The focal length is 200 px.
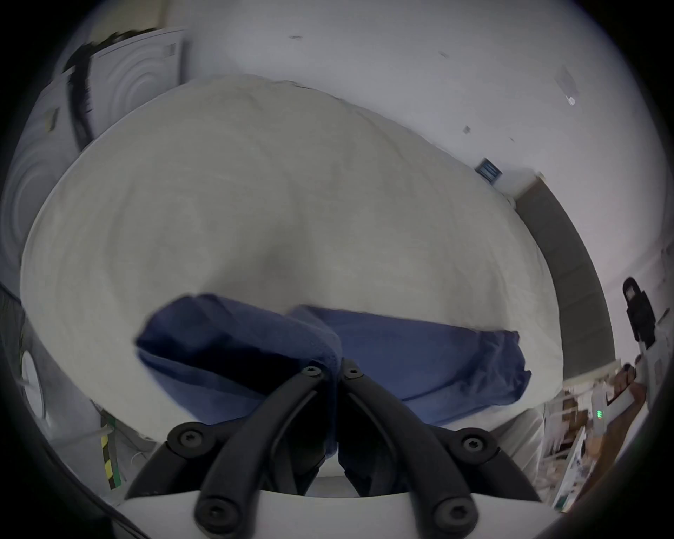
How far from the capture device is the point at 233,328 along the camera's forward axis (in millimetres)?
184

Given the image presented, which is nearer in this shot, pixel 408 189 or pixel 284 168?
pixel 284 168

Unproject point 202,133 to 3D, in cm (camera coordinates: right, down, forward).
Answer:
(-29.9, -30.4, 30.6)

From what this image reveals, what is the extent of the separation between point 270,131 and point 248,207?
0.830 ft

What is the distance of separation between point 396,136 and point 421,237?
1.721 ft

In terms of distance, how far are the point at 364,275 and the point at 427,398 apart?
20.0 centimetres

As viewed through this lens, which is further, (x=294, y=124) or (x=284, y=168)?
(x=294, y=124)

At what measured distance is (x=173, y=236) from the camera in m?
0.211

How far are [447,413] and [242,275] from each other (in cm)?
35.0

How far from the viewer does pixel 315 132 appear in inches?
16.94

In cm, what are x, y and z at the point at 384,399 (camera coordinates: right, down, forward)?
(1.8, 4.9, 6.5)

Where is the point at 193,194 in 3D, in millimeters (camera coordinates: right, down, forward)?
(-225, -120, 246)

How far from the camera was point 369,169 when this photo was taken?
42.1 centimetres

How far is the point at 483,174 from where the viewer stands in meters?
0.936

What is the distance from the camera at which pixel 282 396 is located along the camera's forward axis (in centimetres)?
6.7

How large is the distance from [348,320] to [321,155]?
1.123ft

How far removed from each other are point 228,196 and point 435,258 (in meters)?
0.385

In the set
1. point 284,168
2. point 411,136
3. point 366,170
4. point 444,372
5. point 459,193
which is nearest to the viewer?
point 444,372

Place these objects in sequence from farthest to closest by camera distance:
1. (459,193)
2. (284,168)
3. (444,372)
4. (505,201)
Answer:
(505,201) > (459,193) > (284,168) > (444,372)

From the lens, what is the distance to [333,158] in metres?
0.394

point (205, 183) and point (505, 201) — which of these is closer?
point (205, 183)

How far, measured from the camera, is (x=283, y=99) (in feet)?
1.648

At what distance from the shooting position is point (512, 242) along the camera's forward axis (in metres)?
0.597
